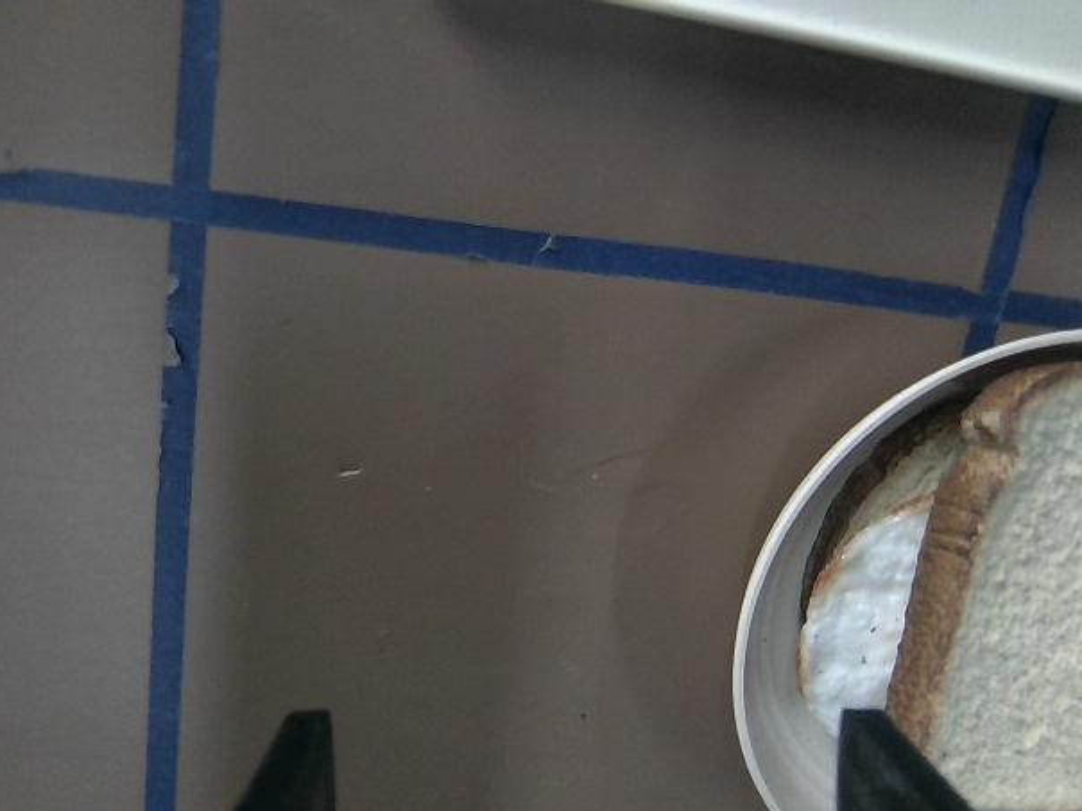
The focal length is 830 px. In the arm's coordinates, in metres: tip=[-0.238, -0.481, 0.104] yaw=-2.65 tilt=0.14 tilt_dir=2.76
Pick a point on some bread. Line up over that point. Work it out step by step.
Bread: at (984, 693)
Spot straight below the gripper: (524, 542)
Error right in the picture: about 0.128 m
Error up in the picture: about -0.037 m
Picture right, in the arm's axes = (cos(yaw), sin(yaw)) = (cos(-2.65), sin(-2.65)) = (-0.882, -0.472)
Picture up, in the arm's axes = (-sin(yaw), cos(yaw)) = (0.472, -0.882)
Move = error right * picture right + error up * picture up = 0.128 * (-0.882, -0.472) + (-0.037) * (0.472, -0.882) = (-0.130, -0.028) m
Target = tip + move = (-0.238, -0.481) + (-0.130, -0.028) = (-0.368, -0.509) m
Distance to move = sqrt((-0.130)^2 + (-0.028)^2) = 0.133 m
Already lined up (within 0.02 m)? 0.133 >= 0.02, so no
